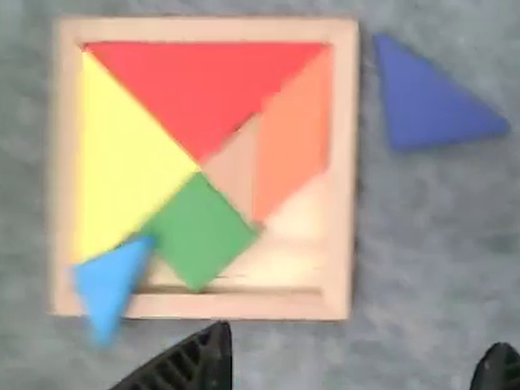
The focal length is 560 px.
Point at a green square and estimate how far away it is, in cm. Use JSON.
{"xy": [200, 233], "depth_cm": 24.6}
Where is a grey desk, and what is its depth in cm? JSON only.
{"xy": [510, 239], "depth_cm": 23.6}
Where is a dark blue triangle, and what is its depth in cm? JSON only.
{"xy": [423, 102], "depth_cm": 23.0}
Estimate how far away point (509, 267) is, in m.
0.24
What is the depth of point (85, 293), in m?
0.25
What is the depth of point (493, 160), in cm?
23.5
